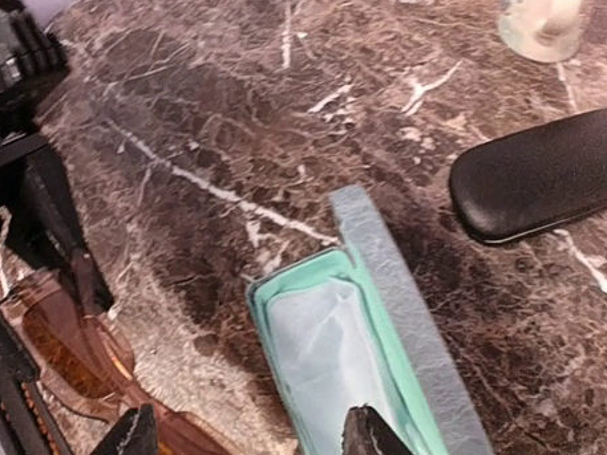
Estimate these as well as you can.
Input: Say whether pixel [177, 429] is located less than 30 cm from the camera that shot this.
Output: yes
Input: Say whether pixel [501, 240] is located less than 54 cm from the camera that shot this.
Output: yes
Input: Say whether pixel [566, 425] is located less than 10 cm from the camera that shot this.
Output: no
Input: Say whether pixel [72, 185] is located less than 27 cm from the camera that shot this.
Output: no
